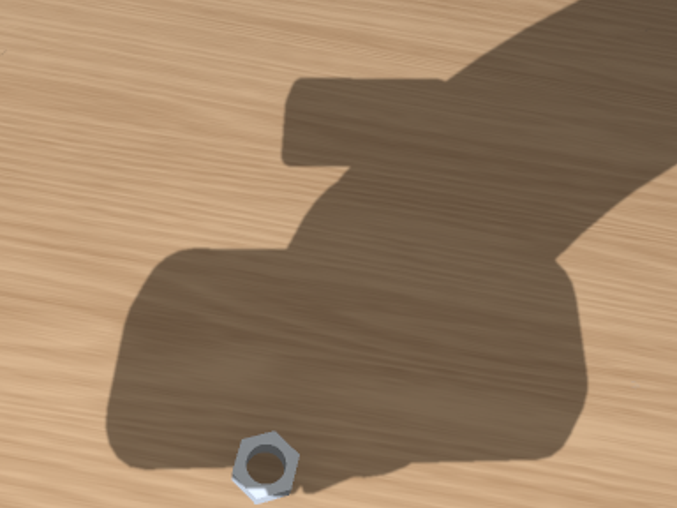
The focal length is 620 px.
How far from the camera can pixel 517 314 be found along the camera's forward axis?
20.4 cm

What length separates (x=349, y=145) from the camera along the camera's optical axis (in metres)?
0.233

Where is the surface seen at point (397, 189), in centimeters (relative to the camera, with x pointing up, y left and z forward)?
(2.3, -2.1, 22.5)

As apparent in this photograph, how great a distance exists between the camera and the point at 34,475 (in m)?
0.154

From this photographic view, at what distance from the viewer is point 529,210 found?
228 mm

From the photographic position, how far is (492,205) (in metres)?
0.227

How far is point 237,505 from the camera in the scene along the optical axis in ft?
0.519

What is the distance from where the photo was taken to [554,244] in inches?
8.72

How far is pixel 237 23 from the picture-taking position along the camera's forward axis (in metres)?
0.260

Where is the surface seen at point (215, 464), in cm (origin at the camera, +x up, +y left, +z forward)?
(-5.8, 3.4, 16.3)

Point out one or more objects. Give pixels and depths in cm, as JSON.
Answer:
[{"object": "nut", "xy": [270, 447], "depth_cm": 16.2}]
